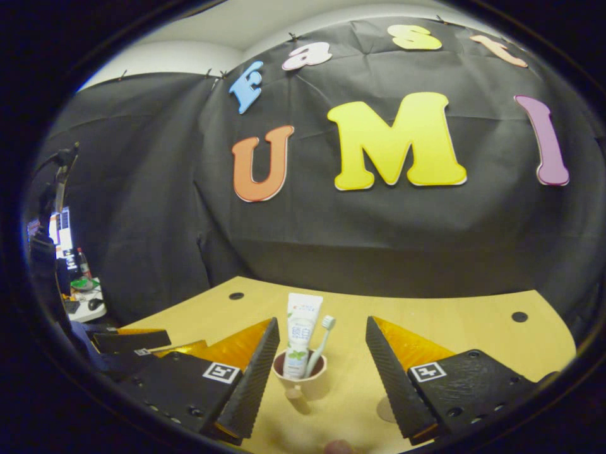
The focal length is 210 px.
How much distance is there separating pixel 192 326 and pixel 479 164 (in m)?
0.879

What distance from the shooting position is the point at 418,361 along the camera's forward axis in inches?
2.70

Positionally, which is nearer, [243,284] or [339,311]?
[339,311]

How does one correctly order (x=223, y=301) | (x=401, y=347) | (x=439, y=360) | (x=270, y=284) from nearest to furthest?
(x=439, y=360)
(x=401, y=347)
(x=223, y=301)
(x=270, y=284)

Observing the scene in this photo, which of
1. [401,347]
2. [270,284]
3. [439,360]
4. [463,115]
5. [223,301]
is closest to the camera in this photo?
[439,360]

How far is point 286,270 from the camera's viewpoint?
65.6cm

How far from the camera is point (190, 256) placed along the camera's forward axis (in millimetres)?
881

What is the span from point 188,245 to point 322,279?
68.6cm

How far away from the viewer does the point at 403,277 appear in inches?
18.35

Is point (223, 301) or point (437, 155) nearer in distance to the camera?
point (437, 155)

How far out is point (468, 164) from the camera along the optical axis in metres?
0.352

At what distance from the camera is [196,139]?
87.7 centimetres

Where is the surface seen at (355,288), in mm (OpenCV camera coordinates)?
(145, 198, 539)

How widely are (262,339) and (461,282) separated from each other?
51.8 cm

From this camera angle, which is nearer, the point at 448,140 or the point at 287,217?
the point at 448,140

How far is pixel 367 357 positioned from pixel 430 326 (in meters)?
0.166

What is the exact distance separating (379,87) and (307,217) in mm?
531

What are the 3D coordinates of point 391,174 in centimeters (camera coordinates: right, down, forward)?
(22.8, -15.9, 48.4)

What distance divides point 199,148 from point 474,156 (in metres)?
1.124

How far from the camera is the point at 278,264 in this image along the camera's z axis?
0.671 m

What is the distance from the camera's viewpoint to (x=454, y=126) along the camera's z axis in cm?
35.2

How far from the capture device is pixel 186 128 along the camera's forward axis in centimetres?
82.1

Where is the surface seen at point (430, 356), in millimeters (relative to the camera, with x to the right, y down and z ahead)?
(65, 78, 70)
